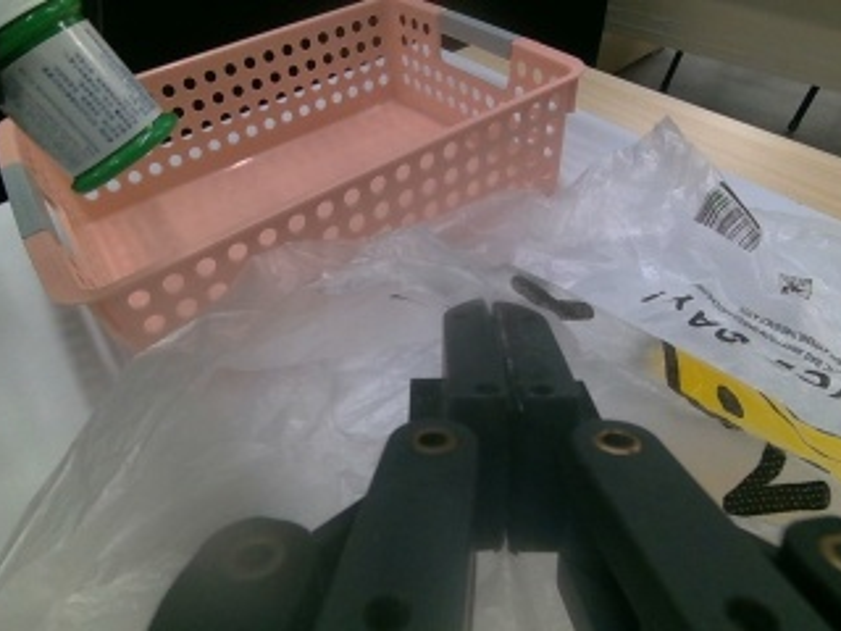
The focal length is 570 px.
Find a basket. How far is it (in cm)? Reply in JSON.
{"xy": [316, 169], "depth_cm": 42.9}
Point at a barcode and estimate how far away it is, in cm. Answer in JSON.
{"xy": [724, 214], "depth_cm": 29.0}
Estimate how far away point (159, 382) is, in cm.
27.4
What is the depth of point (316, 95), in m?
0.452
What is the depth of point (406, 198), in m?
0.298
